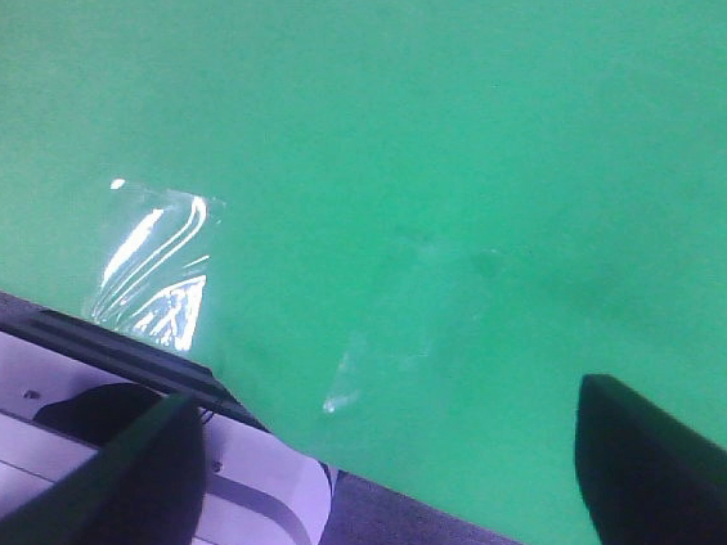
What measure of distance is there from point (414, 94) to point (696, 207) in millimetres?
150

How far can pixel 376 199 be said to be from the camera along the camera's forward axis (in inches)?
12.80

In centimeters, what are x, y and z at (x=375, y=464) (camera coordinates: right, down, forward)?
(0.6, 9.9, 33.2)

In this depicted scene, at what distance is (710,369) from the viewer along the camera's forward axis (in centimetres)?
31.7

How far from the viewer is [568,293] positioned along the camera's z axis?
32.0 centimetres

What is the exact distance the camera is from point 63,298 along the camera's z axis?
1.127 ft

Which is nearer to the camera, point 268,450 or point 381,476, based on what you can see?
point 381,476

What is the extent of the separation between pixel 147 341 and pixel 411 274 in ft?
0.471

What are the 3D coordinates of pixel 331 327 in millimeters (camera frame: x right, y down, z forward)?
(-17, 28, 332)

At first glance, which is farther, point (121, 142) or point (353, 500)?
point (353, 500)

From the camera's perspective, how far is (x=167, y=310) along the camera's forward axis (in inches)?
13.36

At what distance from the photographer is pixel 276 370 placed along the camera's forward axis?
33.8cm

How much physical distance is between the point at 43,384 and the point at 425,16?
26.46 inches

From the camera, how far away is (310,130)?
0.326 meters

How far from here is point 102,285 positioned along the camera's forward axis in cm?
34.3

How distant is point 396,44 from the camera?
0.320 meters

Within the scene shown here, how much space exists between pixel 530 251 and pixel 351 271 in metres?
0.091

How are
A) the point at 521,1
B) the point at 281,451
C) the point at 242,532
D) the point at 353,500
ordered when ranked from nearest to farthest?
the point at 521,1
the point at 242,532
the point at 281,451
the point at 353,500

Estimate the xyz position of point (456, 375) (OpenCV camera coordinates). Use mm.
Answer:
(47, 53, 326)

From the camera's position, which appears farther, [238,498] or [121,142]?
[238,498]

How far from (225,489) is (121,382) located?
0.245m

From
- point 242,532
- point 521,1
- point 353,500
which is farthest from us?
point 353,500

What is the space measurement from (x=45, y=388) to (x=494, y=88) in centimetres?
68.0
